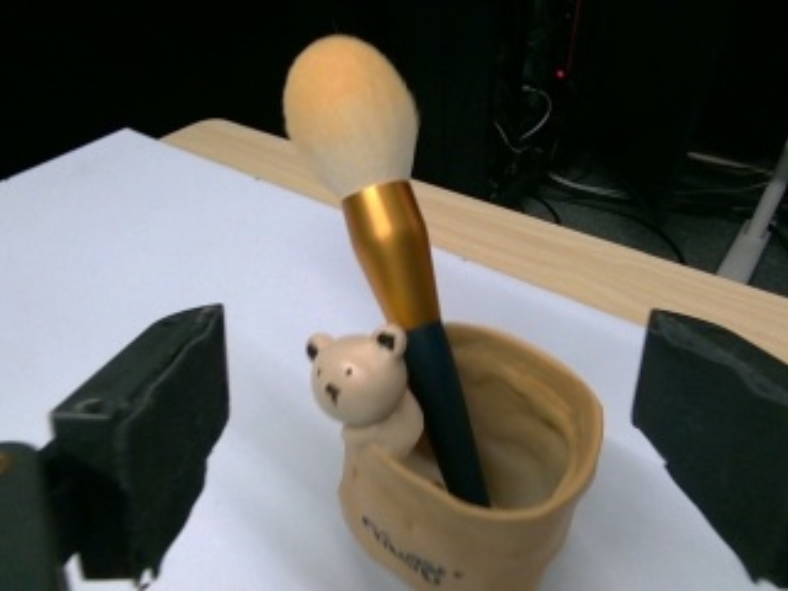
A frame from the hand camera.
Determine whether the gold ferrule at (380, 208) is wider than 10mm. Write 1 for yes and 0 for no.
1

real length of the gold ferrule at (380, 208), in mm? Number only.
45

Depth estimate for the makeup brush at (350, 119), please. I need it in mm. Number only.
157

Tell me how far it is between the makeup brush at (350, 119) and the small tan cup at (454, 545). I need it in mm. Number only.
126

